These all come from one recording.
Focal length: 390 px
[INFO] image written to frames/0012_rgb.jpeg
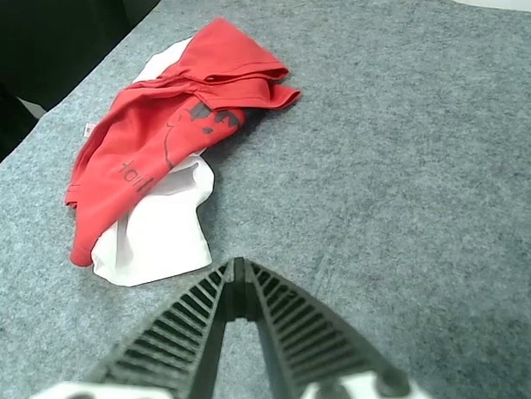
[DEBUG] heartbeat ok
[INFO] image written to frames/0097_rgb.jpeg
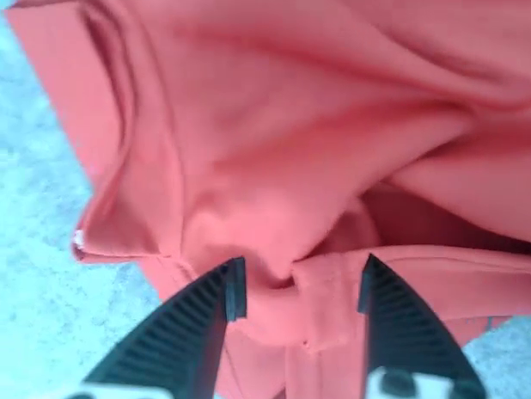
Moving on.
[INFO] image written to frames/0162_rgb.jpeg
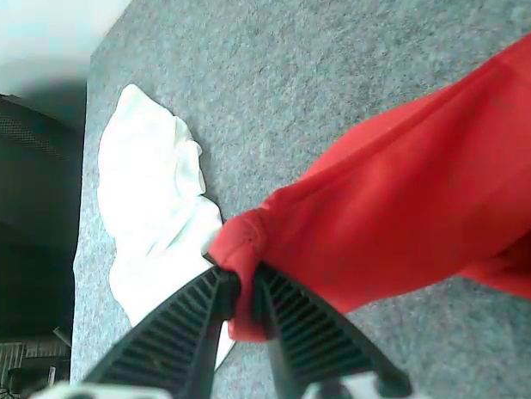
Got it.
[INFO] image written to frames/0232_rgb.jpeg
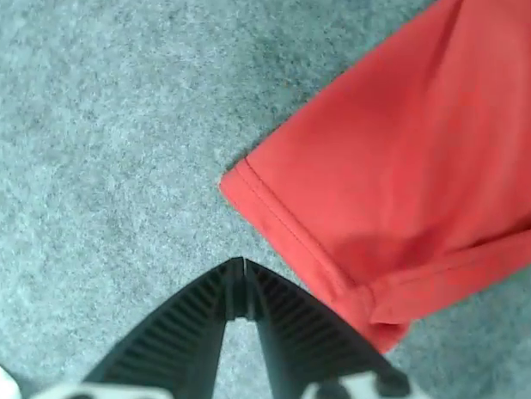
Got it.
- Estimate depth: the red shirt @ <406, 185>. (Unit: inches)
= 7.9
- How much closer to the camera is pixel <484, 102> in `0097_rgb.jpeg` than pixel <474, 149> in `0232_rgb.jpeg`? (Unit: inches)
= 1.7
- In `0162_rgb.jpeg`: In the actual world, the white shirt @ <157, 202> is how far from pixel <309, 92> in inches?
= 5.9
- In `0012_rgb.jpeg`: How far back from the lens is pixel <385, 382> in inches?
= 2.9
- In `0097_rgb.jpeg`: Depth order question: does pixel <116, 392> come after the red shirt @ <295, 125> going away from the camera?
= nope
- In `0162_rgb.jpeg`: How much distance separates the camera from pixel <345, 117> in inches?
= 9.0
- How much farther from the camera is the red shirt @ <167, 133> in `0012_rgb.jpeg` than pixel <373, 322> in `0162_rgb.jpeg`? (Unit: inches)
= 6.4
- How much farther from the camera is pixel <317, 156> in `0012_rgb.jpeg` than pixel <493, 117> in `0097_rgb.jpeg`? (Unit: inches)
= 8.3
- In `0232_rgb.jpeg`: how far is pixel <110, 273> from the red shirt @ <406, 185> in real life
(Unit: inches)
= 7.0
